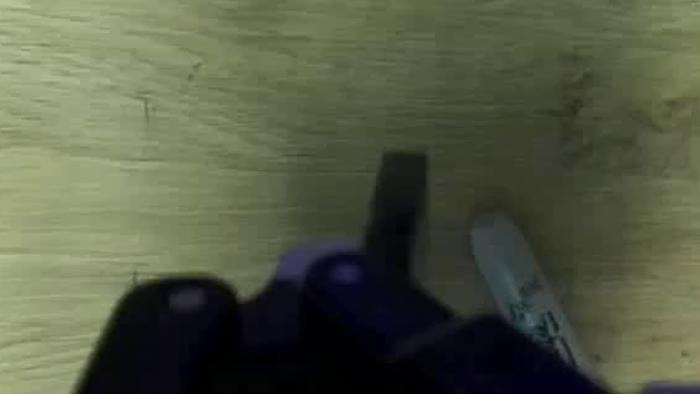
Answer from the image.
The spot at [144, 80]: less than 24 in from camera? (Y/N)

Y

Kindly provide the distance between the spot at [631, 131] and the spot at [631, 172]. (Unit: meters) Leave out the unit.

0.016

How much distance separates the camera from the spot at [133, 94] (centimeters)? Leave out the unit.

30.0

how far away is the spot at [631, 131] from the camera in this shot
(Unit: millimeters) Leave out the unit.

314

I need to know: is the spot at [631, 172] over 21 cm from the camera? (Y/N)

Y

